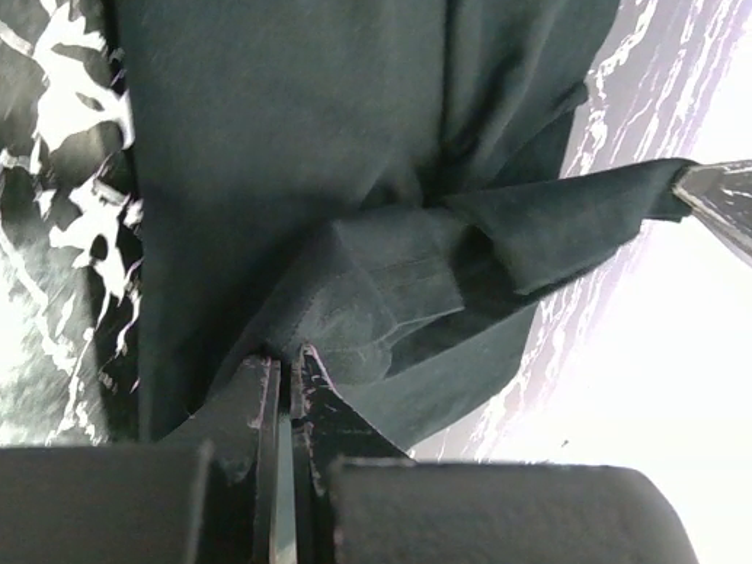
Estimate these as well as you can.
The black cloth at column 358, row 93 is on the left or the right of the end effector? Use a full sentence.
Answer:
In this image, the black cloth at column 358, row 93 sits on the gripper's right.
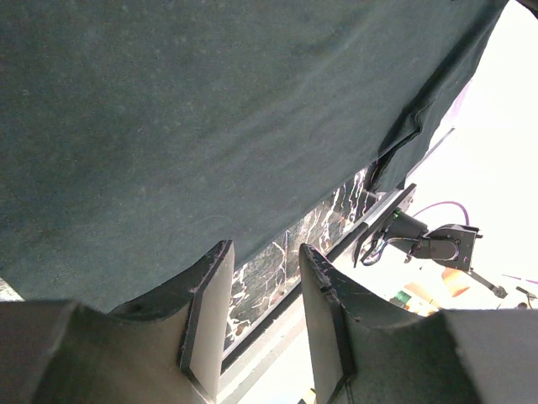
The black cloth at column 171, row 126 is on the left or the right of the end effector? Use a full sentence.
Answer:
In this image, the black cloth at column 171, row 126 sits on the gripper's left.
